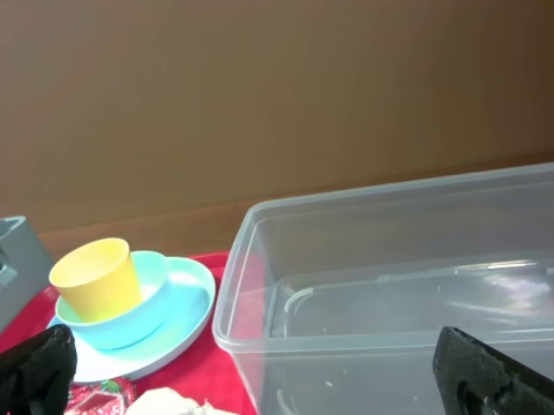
1. Is the shiny red crinkled wrapper at (105,398) neither right of the centre nor in the exact middle of the photo?
Options: yes | no
yes
2. Would pulling the bowl at (113,333) to the left bring it closer to the centre of the photo?
Options: yes | no
no
